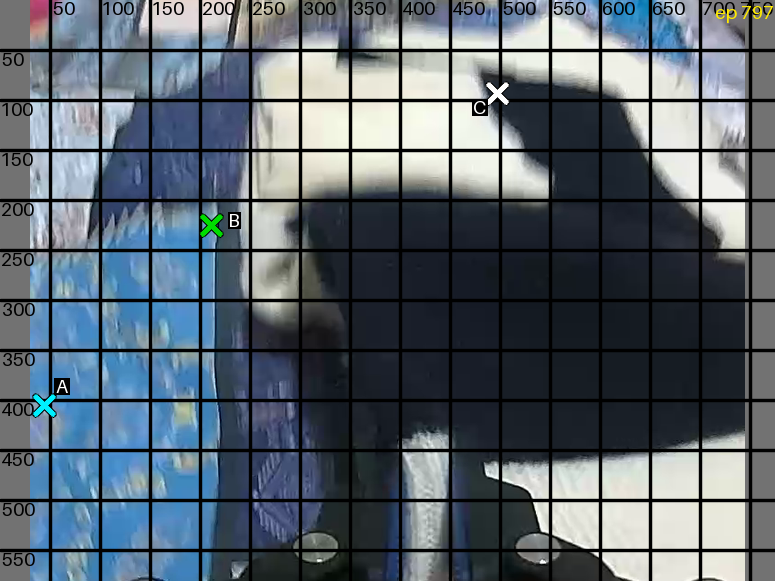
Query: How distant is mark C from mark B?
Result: 162 mm.
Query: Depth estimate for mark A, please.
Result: 220 mm.
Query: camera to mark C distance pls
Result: 281 mm.
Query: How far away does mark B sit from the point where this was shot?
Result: 259 mm.
